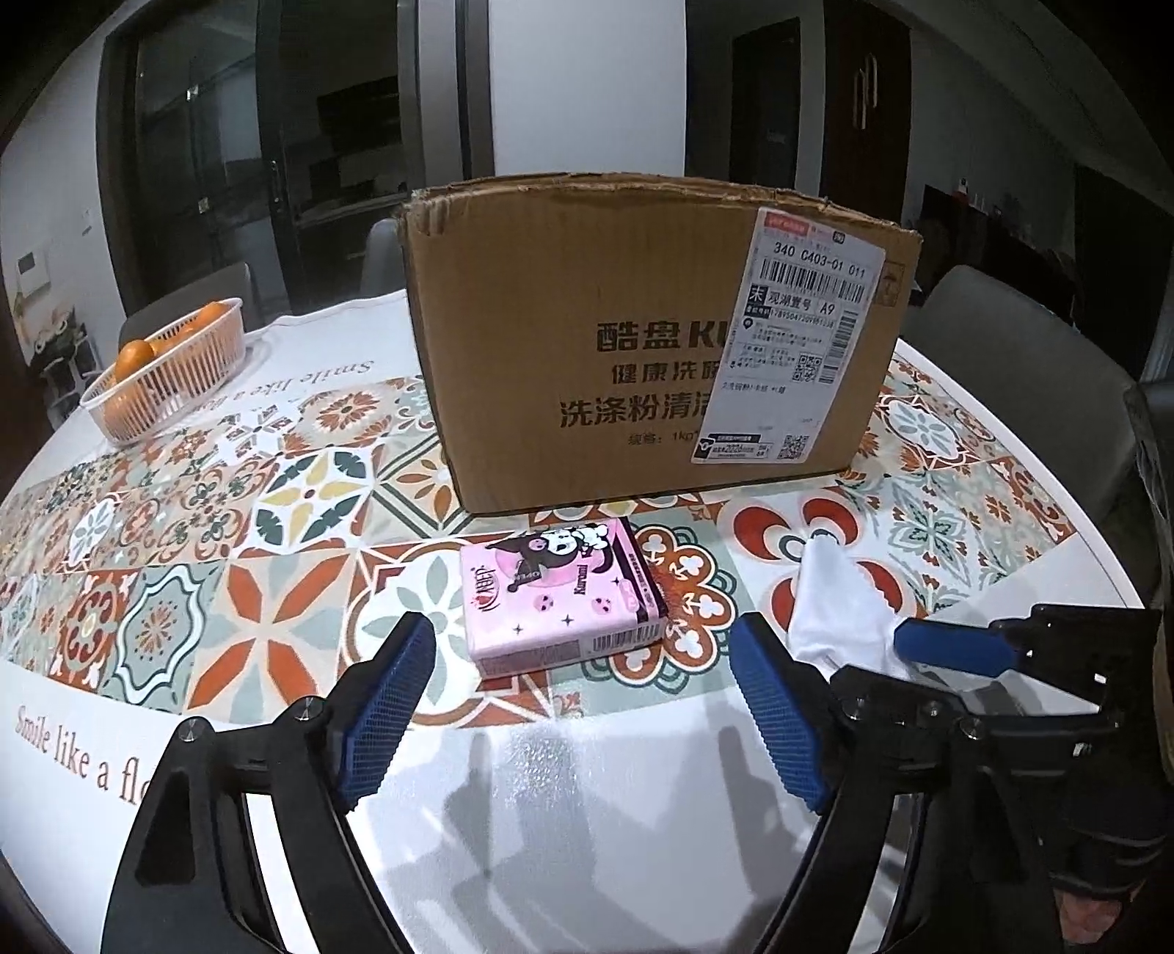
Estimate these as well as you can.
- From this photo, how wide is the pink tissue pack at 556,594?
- 68 mm
